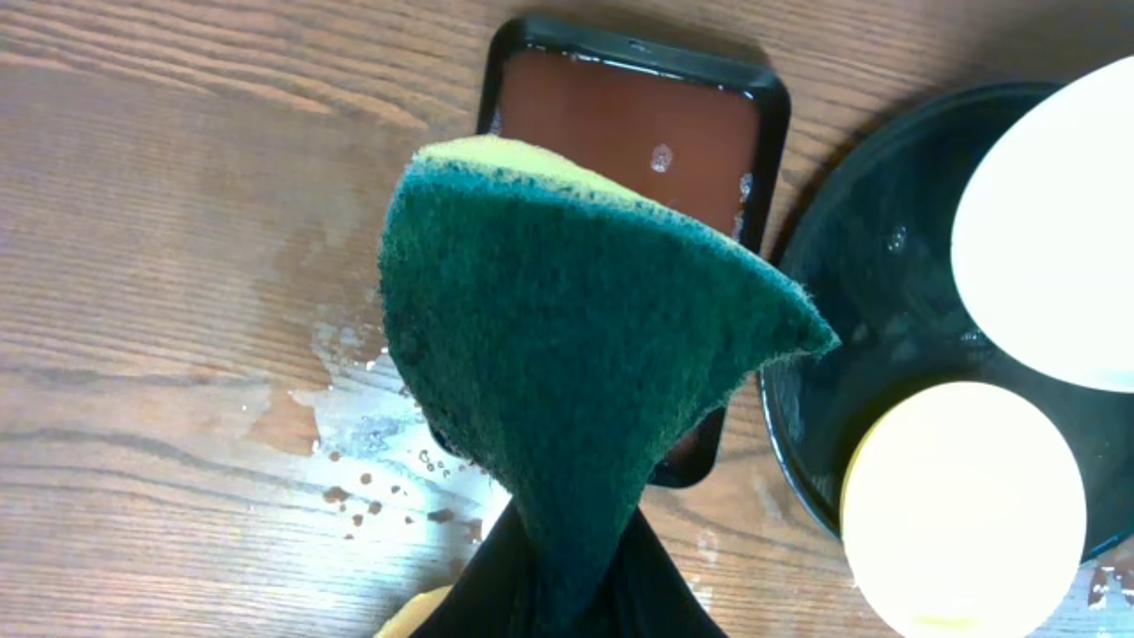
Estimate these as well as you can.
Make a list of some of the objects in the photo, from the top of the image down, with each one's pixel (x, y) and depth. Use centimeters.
white round plate: [1042, 241]; 31.3 cm
black round tray: [872, 248]; 40.5 cm
yellow object: [964, 505]; 42.9 cm

